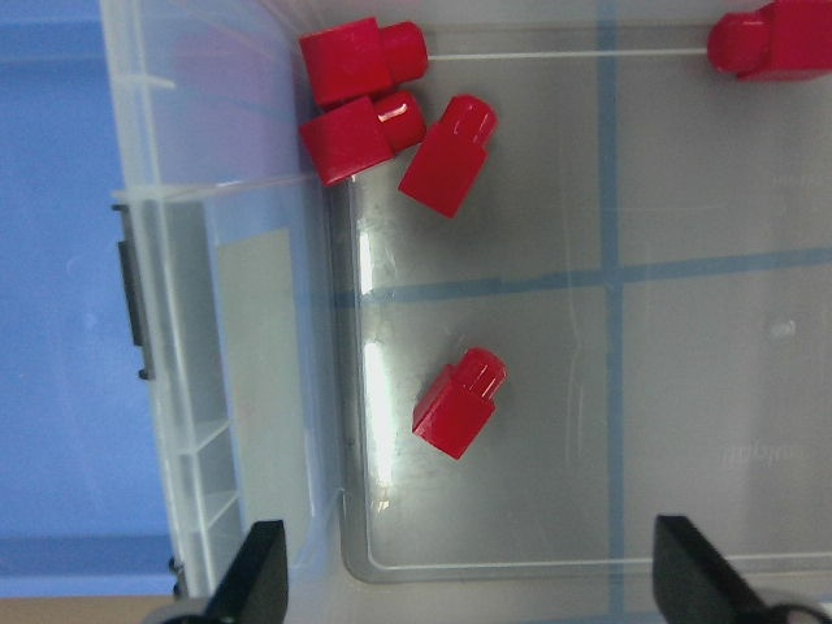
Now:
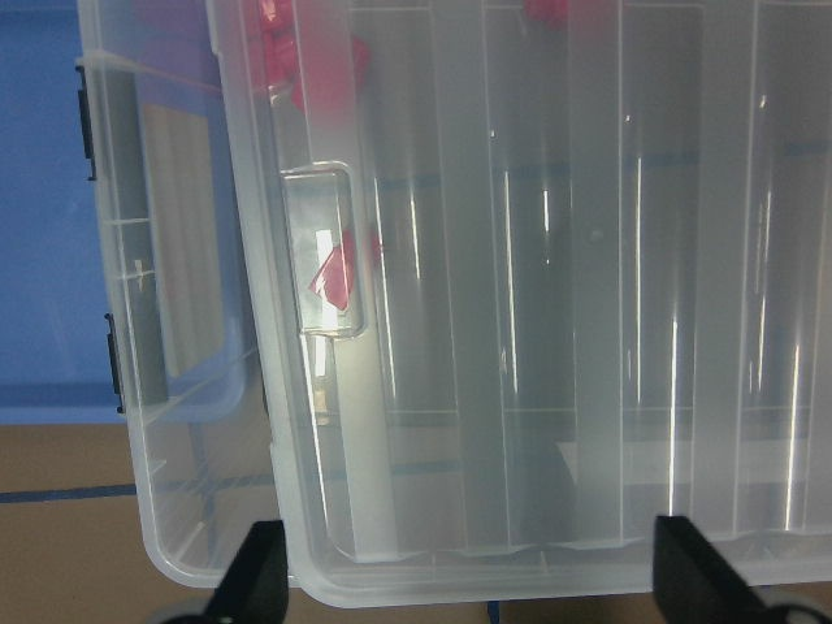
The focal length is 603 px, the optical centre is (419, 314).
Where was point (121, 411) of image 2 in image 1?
out of view
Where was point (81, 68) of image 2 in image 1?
[122, 207]
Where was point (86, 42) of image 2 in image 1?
[132, 170]
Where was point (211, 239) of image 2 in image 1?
[293, 390]
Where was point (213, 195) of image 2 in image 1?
[294, 327]
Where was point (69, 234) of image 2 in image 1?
[87, 355]
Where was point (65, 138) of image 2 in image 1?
[78, 232]
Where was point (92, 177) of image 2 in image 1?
[147, 373]
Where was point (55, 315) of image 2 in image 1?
[72, 456]
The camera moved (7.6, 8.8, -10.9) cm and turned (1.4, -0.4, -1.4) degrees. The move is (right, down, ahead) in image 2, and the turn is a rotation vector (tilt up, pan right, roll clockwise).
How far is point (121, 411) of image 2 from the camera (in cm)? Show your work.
In image 1: out of view, so can't triangulate
Estimated depth ≈ 31.5 cm
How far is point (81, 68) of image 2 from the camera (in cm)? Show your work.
In image 1: (122, 207)
Lens distortion: small
Without the rotation = (122, 207) rotated by (-1.4, 0.4, 1.4) degrees = (131, 215)
Disparity in y = 215 - 68 = 147 px
Pixels from centre = 215 - 314 = -99 px
Depth = (focal length × move down - pixels from centre × move ahead) / disparity = (603 × 8.8 - (-99) × (-10.9)) / 147 = (5306.4 - 1079.1) / 147 = 4227.3 / 147 = 28.8 cm
